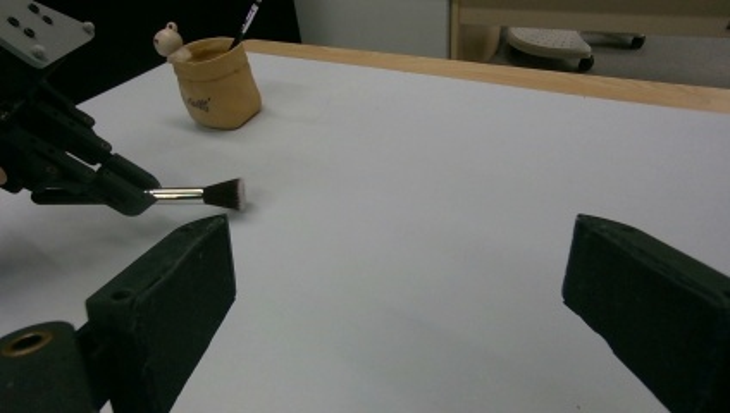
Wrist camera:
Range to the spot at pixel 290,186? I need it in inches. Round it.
13 inches.
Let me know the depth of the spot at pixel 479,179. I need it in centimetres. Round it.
30 centimetres.
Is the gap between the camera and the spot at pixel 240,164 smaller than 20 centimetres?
Nope.
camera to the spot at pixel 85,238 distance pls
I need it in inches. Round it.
12 inches.
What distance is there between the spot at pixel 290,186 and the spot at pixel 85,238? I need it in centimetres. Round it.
17 centimetres.
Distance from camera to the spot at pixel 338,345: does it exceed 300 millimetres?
Nope.
